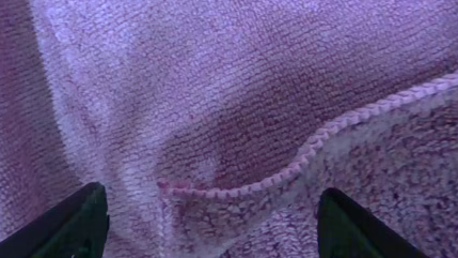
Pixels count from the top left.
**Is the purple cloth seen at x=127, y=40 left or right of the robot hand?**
Going by the photo, left.

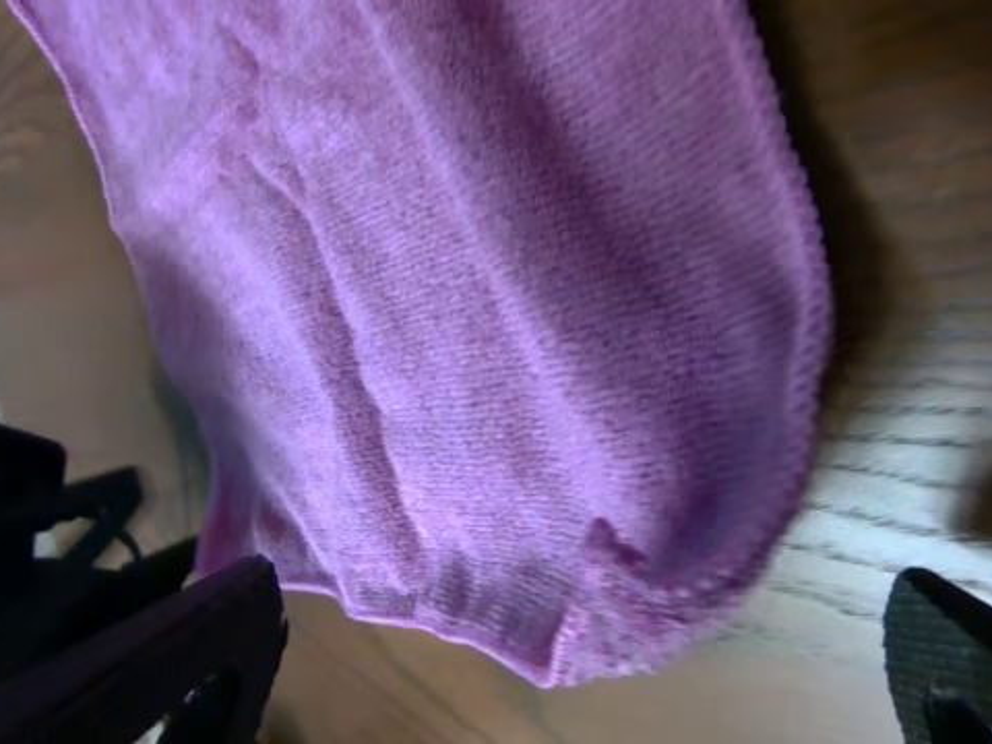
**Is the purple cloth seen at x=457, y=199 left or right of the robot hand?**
Going by the photo, left.

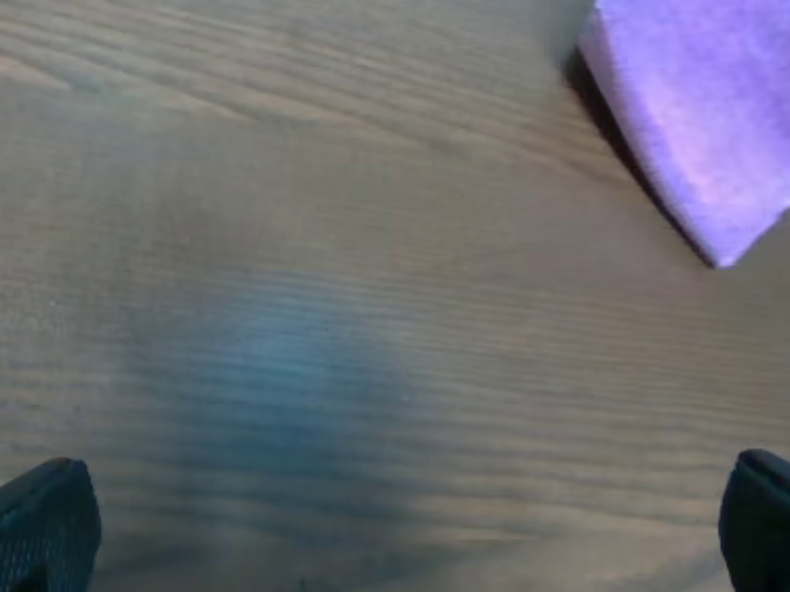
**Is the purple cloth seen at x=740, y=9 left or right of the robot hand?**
Going by the photo, right.

